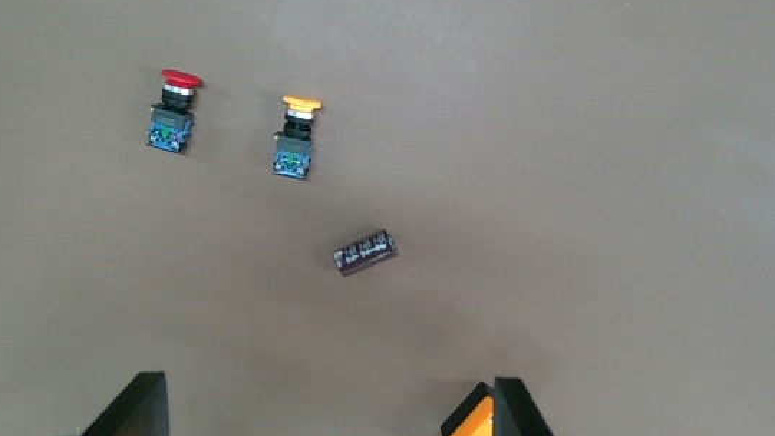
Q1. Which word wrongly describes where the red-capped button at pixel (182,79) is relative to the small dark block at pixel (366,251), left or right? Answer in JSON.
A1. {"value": "right"}

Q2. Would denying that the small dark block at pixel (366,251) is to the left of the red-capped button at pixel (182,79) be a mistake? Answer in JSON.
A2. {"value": "no"}

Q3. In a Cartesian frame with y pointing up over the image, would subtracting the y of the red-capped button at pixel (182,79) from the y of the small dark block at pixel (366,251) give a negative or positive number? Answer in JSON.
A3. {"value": "negative"}

